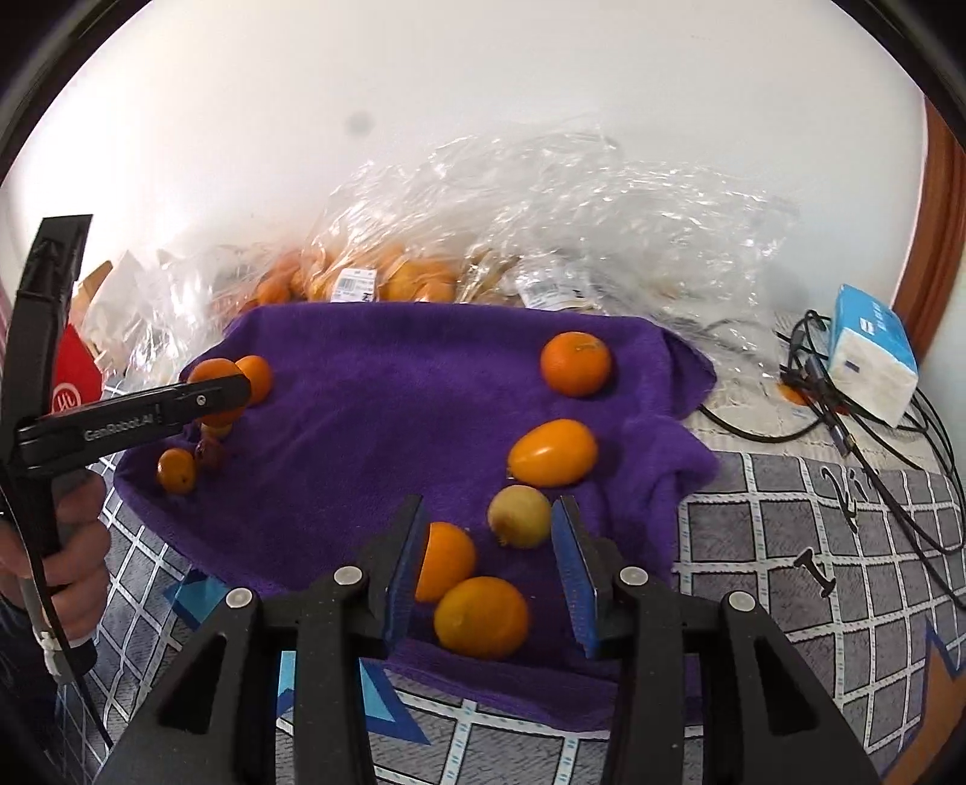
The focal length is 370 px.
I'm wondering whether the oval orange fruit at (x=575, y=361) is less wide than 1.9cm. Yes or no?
No

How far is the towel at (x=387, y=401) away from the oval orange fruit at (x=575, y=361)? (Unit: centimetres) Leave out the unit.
11.7

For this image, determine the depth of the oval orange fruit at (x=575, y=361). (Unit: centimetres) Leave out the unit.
20.5

